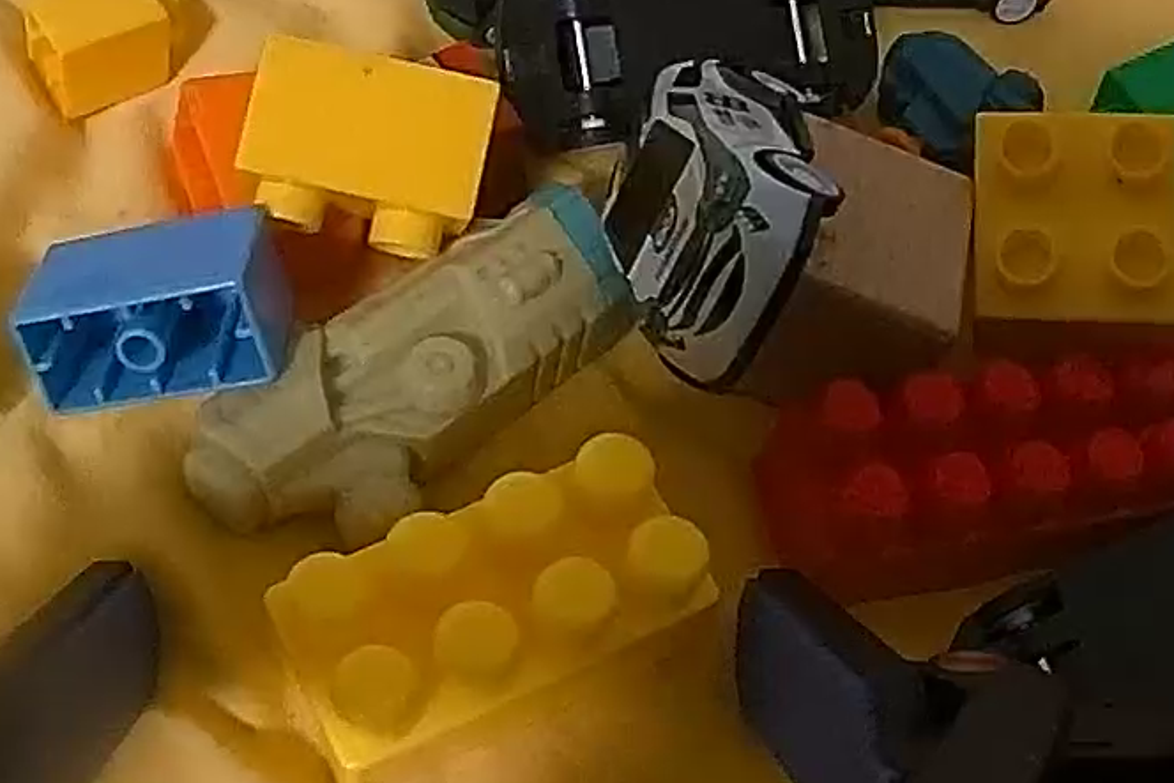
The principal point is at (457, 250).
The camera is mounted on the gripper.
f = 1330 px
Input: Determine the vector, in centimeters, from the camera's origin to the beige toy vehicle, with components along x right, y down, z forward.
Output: [-0.1, 0.7, 15.8]
